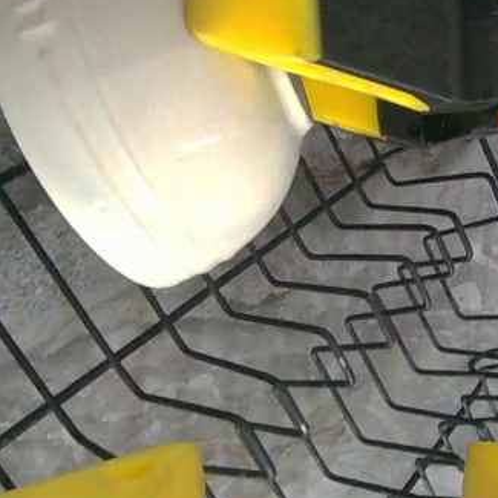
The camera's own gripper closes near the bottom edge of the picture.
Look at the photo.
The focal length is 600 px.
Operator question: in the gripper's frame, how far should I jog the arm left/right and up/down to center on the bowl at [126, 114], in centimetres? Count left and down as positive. 4.9, -3.9
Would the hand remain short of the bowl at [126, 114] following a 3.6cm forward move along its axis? Yep.
